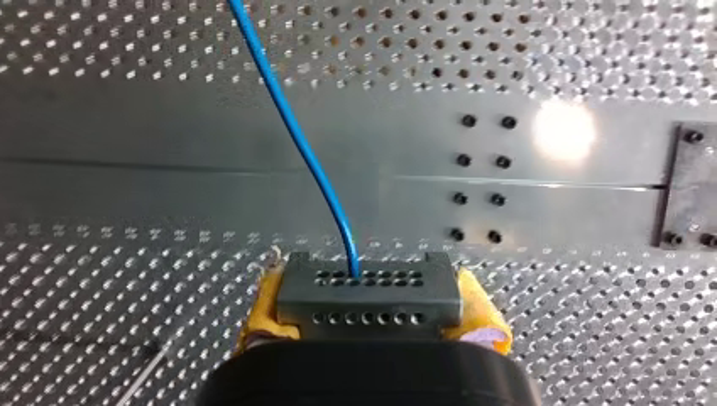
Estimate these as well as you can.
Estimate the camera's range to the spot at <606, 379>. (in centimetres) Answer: 44.2 cm.
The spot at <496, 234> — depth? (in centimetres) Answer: 41.0 cm.
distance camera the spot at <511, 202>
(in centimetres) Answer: 40.7 cm.
